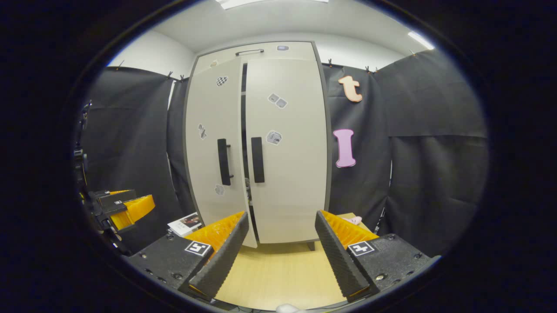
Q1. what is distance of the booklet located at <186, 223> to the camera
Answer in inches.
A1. About 23 inches.

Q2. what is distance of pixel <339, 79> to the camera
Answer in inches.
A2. About 33 inches.

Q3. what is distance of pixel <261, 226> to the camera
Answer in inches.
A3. About 18 inches.

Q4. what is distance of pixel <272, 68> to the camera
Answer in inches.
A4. About 14 inches.

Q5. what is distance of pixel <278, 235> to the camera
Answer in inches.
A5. About 18 inches.

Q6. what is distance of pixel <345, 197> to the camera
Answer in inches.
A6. About 37 inches.

